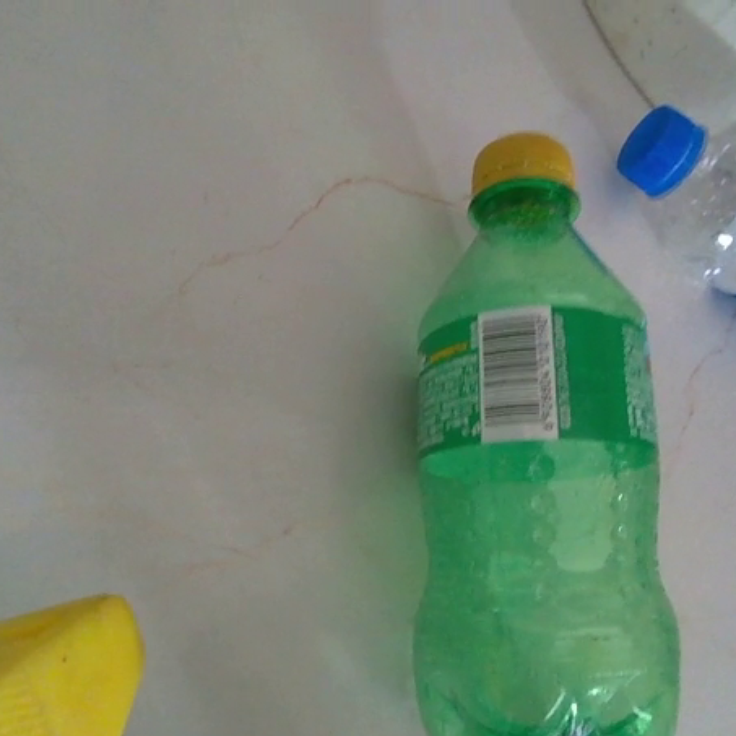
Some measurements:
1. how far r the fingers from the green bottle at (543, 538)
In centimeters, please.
4.1
